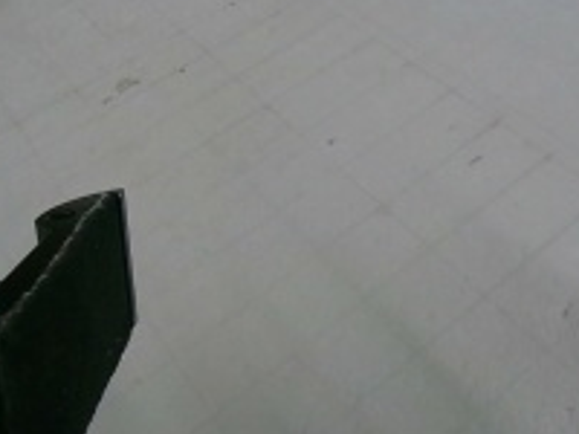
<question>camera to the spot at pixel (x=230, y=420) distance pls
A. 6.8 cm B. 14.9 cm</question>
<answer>B</answer>
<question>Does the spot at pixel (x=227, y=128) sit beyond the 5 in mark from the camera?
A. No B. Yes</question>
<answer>B</answer>
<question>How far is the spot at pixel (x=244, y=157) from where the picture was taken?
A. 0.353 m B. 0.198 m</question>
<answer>B</answer>
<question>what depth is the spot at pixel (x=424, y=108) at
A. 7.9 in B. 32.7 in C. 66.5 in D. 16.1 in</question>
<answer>A</answer>
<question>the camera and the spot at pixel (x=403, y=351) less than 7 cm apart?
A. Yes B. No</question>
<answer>B</answer>
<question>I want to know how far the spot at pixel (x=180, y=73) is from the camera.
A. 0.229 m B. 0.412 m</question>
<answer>A</answer>
